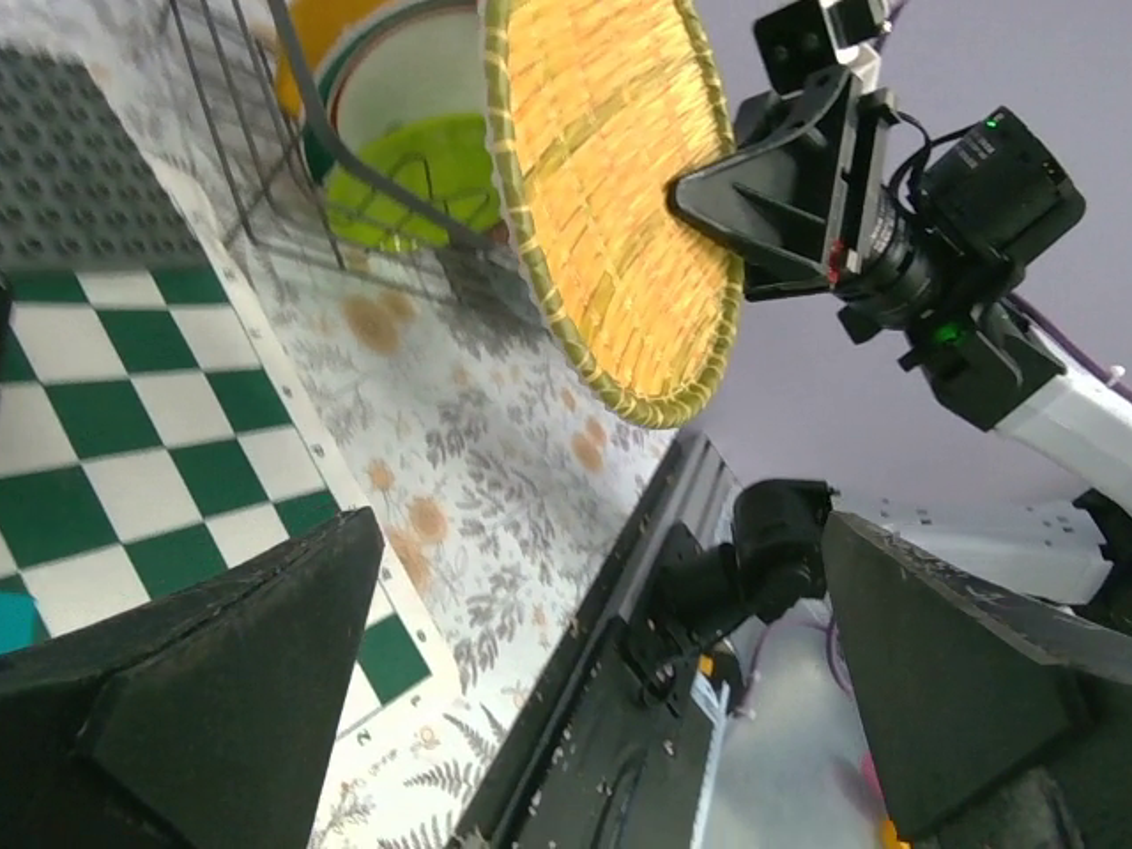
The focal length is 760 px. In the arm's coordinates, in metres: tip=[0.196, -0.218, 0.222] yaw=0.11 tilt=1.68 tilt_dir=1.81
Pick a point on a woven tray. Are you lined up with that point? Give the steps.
Woven tray: pixel (605, 87)
Spot straight below the gripper: (80, 828)
Error right in the picture ≈ -0.024 m, ignoring height (the point only appears right of the landing spot because of the viewpoint)
Error up in the picture ≈ 0.179 m
Picture right, in the arm's axes = (cos(yaw), sin(yaw)) = (cos(0.11), sin(0.11)) = (0.994, 0.110)
Picture up, in the arm's axes = (-sin(yaw), cos(yaw)) = (-0.110, 0.994)
Move = error right × picture right + error up × picture up = -0.024 × (0.994, 0.110) + 0.179 × (-0.110, 0.994) = (-0.044, 0.175) m
New position = tip + move = (0.196, -0.218) + (-0.044, 0.175) = (0.152, -0.043) m
Distance to move = √((-0.044)² + 0.175²) = 0.180 m
Lined up (within 0.02 m)? 0.180 ≥ 0.02, so no
